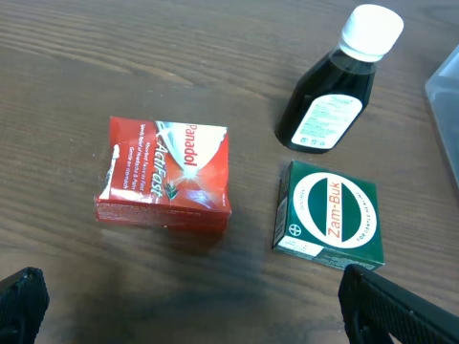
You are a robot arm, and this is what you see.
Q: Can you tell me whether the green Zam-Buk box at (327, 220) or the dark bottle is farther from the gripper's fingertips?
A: The dark bottle
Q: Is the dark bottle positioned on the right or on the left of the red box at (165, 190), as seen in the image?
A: Right
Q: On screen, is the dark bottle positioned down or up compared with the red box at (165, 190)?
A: Up
